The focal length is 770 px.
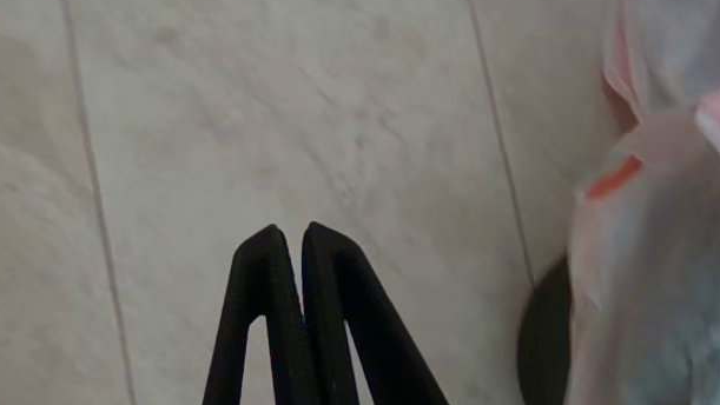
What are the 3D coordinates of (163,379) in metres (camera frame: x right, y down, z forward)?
(-0.142, 0.128, 0.529)

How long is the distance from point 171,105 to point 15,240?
152 millimetres

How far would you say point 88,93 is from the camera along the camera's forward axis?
1.815 ft

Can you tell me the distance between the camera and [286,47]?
596mm

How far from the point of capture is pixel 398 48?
0.615 meters

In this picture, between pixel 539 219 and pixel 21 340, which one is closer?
pixel 21 340

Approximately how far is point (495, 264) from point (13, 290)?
14.05 inches

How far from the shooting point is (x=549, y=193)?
0.620 metres

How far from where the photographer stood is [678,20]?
63.2 cm

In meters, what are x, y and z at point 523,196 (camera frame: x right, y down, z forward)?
(0.121, -0.003, 0.615)

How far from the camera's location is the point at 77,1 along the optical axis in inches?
22.32

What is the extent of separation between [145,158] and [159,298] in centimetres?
10.4

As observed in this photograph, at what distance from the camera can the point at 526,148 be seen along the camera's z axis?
0.623 m

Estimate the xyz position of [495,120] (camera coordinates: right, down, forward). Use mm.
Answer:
(100, -61, 622)

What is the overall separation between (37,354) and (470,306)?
32.0cm

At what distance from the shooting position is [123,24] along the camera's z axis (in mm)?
571

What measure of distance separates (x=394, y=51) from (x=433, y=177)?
0.335 ft

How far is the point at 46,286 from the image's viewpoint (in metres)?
0.522

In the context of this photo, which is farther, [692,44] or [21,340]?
[692,44]

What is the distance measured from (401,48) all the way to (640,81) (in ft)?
0.587
